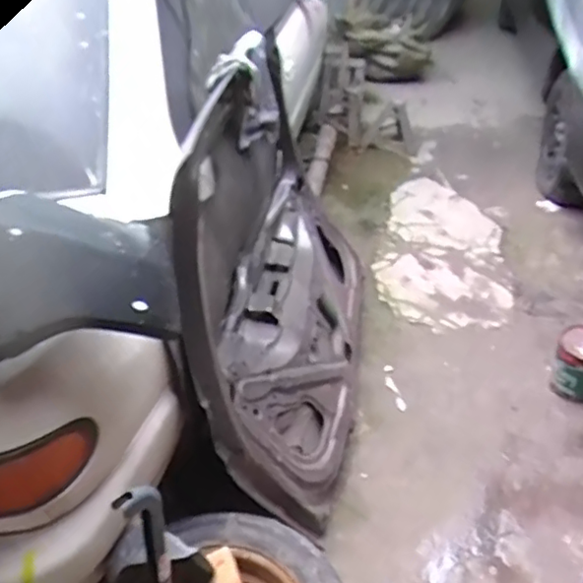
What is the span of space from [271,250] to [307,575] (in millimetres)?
1008

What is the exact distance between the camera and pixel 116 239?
3.210ft

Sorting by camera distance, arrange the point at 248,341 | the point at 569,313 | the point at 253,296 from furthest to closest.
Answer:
1. the point at 569,313
2. the point at 253,296
3. the point at 248,341

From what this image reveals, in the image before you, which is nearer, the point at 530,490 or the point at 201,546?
the point at 201,546

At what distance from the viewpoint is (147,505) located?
3.033ft

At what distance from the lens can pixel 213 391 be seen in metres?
1.371

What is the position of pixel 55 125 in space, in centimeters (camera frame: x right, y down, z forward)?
(-50.2, -35.3, 131.2)

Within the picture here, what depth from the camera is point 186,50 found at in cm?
162.2

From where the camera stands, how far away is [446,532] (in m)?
1.626

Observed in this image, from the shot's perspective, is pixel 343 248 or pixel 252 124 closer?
pixel 252 124

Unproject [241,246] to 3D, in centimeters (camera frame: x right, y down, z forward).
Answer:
(-14.4, -13.0, 178.7)

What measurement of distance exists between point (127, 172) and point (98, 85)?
0.216 metres

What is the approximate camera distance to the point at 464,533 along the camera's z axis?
163.1 cm

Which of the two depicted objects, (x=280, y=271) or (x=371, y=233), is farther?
(x=371, y=233)

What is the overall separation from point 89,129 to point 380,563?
4.122 feet

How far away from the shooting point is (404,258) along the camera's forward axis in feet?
8.611

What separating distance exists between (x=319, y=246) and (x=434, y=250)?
2.356 ft

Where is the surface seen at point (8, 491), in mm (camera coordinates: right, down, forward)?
(-469, 332, 1020)

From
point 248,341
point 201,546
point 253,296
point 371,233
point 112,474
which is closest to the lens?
point 112,474

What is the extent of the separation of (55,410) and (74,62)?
75.1cm

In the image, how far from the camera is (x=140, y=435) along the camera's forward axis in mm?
1239

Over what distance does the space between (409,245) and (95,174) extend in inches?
68.12

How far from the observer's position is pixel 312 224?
86.99 inches
